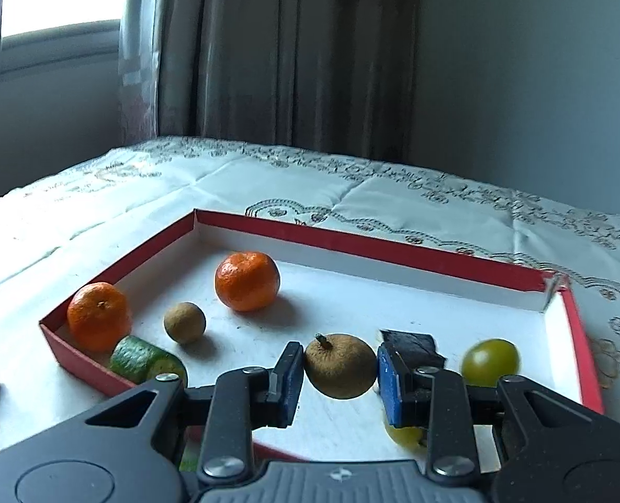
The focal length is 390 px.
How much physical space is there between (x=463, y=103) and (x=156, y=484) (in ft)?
4.154

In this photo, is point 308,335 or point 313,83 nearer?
point 308,335

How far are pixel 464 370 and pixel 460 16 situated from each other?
1.204m

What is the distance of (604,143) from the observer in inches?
32.13

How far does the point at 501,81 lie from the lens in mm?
985

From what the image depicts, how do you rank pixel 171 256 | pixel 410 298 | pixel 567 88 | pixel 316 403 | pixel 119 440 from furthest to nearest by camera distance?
pixel 567 88
pixel 171 256
pixel 410 298
pixel 316 403
pixel 119 440

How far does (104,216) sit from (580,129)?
111.8 centimetres

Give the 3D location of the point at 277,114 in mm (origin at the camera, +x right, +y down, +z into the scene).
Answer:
(-86, -347, 954)

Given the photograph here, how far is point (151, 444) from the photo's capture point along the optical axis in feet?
0.203

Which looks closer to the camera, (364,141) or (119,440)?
(119,440)

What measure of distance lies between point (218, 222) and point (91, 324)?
0.161 m

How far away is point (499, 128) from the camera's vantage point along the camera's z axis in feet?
3.411

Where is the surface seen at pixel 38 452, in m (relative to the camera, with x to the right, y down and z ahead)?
(-0.051, 0.036, 0.052)

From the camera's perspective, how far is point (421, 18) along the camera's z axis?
110.4 cm

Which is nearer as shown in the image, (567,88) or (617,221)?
(617,221)

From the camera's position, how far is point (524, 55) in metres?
0.905

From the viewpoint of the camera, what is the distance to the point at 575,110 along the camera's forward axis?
85.0cm

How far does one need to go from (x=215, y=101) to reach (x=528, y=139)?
2.835ft

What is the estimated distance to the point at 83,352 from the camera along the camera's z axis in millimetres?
213

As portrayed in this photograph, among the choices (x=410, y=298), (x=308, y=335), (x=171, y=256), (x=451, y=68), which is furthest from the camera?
(x=451, y=68)

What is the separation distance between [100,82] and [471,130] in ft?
3.507

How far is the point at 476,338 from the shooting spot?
0.247 m

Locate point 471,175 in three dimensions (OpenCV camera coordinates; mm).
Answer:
(511, -246, 1157)
